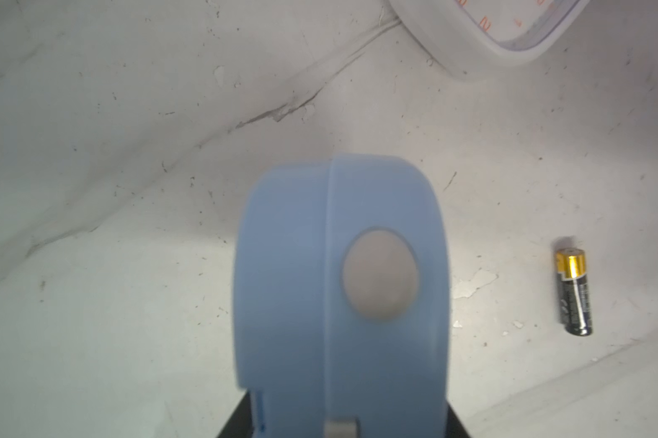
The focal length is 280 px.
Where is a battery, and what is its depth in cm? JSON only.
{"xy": [571, 260], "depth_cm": 16.6}
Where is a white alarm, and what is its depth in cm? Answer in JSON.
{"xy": [484, 16], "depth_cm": 13.5}
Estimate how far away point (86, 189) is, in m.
0.17
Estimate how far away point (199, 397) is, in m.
0.19
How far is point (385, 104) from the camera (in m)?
0.17
